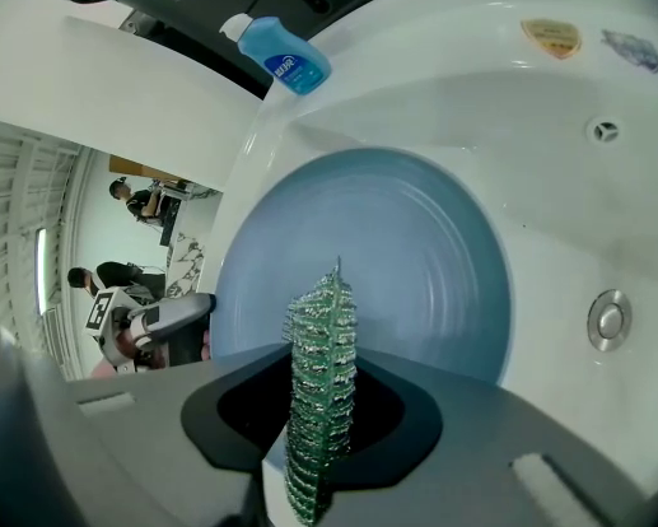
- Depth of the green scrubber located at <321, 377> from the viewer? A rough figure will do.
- 73 millimeters
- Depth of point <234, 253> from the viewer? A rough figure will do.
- 206 millimeters
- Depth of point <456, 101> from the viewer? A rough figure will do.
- 89 millimeters
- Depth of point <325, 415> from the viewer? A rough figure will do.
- 71 millimeters
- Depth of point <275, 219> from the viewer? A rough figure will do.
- 186 millimeters
